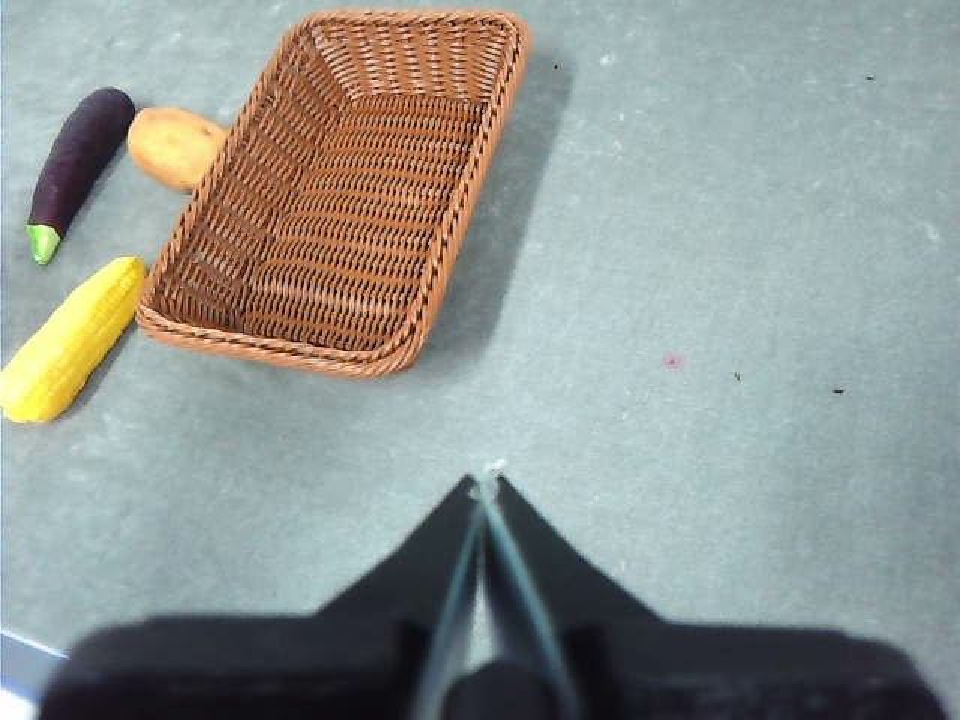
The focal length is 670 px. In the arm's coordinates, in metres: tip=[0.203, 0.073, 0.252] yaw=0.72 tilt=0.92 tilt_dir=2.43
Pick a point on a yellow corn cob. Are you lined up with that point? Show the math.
Yellow corn cob: at (48, 371)
Spot straight below the gripper: (573, 655)
Gap right in the picture ≈ -0.321 m
Gap up in the picture ≈ 0.167 m
Picture right, in the arm's axes = (cos(yaw), sin(yaw)) = (cos(0.72), sin(0.72)) = (0.752, 0.659)
Picture up, in the arm's axes = (-sin(yaw), cos(yaw)) = (-0.659, 0.752)
Move = gap right · picture right + gap up · picture up = -0.321 · (0.752, 0.659) + 0.167 · (-0.659, 0.752) = (-0.351, -0.086) m
Target = tip + move = (0.203, 0.073) + (-0.351, -0.086) = (-0.148, -0.013) m
Length of the move = √((-0.351)² + (-0.086)²) = 0.361 m
Lined up (within 0.02 m)? 0.361 ≥ 0.02, so no
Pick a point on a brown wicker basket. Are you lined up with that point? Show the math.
Brown wicker basket: at (308, 255)
Spot straight below the gripper: (573, 655)
Gap right in the picture ≈ -0.167 m
Gap up in the picture ≈ 0.256 m
Picture right, in the arm's axes = (cos(yaw), sin(yaw)) = (cos(0.72), sin(0.72)) = (0.752, 0.659)
Picture up, in the arm's axes = (-sin(yaw), cos(yaw)) = (-0.659, 0.752)
Move = gap right · picture right + gap up · picture up = -0.167 · (0.752, 0.659) + 0.256 · (-0.659, 0.752) = (-0.294, 0.082) m
Target = tip + move = (0.203, 0.073) + (-0.294, 0.082) = (-0.091, 0.155) m
Length of the move = √((-0.294)² + 0.082²) = 0.305 m
Lined up (within 0.02 m)? 0.305 ≥ 0.02, so no
